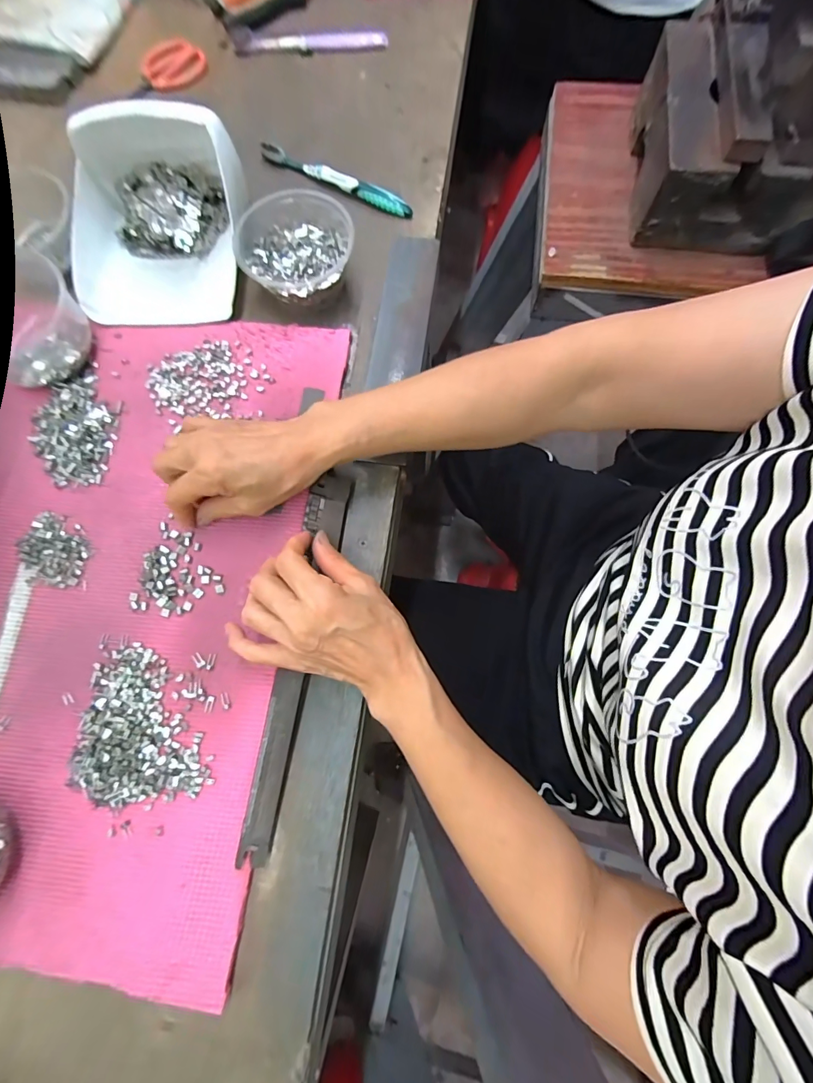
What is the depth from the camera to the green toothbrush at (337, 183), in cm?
44.8
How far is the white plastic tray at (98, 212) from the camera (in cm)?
39.1
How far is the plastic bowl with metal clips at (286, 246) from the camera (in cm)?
40.0
